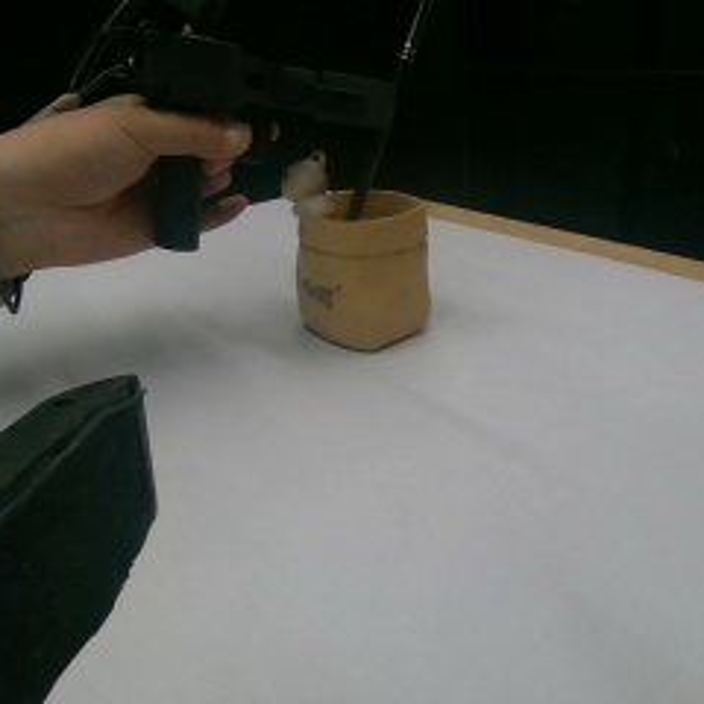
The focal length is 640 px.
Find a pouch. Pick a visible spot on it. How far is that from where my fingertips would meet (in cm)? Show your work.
Where the fingertips would meet: at (454, 388), depth ≈ 11.2 cm
Pouch: at (365, 271), depth ≈ 35.0 cm
Forward = object depth − fingertip depth = 35.0 − 11.2 = 23.8 cm
Right of the fingertips ≈ -3.0 cm
Down from the fingertips ≈ -5.0 cm
Distance = √(forward² + right² + down²) = √(23.8² + (-3.0)² + (-5.0)²) = 24.5 cm
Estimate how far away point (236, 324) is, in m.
0.415
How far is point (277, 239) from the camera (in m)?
0.581
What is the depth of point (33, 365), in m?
0.368
